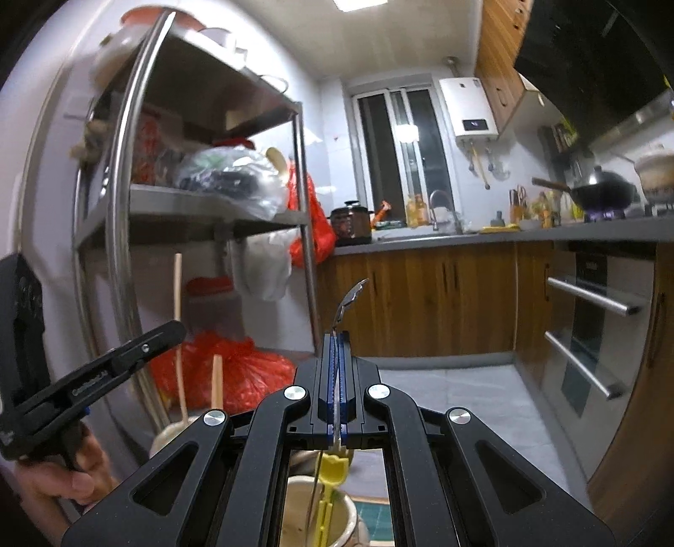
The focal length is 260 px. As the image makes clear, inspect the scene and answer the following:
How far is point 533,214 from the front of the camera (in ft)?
4.396

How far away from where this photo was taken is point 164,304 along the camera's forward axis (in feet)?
2.141

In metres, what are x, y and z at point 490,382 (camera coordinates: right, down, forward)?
(0.836, 0.569, 1.152)

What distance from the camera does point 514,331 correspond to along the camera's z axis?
1.242 meters

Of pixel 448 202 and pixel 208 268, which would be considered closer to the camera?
pixel 208 268

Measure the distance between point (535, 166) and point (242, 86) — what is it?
182.5 centimetres

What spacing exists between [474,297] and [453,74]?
187.4 cm

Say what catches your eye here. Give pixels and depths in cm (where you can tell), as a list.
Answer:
- yellow utensil [331,484]: 13.8 cm
- thin metal spoon [351,300]
- oven [590,320]

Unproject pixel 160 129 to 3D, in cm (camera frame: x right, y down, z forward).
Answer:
(-40.4, -33.9, 41.7)

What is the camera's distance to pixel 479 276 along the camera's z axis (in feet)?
4.238

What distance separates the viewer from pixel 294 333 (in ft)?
4.426

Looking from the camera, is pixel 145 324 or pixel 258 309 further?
pixel 258 309

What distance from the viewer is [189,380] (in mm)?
435

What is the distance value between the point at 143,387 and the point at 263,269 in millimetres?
663

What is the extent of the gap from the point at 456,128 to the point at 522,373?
1.693 m

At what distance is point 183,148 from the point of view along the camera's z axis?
507 millimetres

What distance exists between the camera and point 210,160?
1.334 feet
